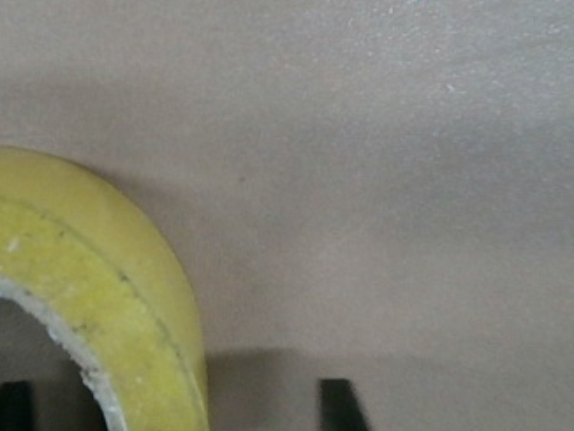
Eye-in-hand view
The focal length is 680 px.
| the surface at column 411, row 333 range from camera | 17.4 cm |
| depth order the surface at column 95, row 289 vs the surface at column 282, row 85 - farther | the surface at column 282, row 85 |
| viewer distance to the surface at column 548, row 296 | 17.6 cm |
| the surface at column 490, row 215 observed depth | 17.0 cm |
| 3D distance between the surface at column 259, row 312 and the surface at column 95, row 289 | 6.2 cm |
